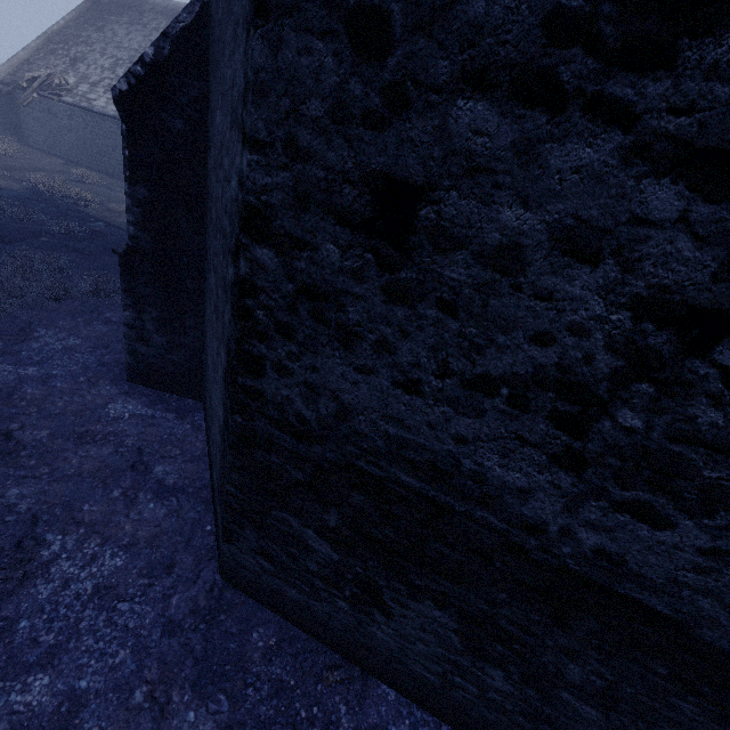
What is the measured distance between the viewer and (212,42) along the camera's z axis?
137 inches

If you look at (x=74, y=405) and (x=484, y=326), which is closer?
(x=484, y=326)

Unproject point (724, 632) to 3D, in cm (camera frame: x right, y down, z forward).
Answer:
(181, 135, 184)

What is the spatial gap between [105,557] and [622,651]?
4496mm

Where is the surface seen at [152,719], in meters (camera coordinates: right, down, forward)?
(-1.67, 2.77, 2.86)

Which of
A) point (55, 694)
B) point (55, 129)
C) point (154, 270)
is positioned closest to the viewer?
point (55, 694)

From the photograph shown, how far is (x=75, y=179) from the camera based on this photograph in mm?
17109

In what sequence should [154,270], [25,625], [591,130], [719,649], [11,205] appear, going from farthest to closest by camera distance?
[11,205]
[154,270]
[25,625]
[719,649]
[591,130]

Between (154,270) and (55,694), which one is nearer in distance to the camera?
(55,694)

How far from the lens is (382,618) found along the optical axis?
2.97 metres

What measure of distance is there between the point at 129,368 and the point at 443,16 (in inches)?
249

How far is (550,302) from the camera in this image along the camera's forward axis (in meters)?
1.58

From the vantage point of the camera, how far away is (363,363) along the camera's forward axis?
210cm

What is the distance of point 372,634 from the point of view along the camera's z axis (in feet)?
10.3

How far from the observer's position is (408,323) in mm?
1894

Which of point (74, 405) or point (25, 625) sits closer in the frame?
point (25, 625)

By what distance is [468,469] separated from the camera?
207 centimetres

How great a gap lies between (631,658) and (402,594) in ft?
4.65

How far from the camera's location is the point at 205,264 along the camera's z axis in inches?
191

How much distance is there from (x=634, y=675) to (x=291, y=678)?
2.70 metres

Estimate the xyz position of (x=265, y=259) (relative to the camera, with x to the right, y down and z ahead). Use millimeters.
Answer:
(-579, -612, 2117)

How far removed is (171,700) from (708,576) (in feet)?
12.6

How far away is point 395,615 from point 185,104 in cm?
552
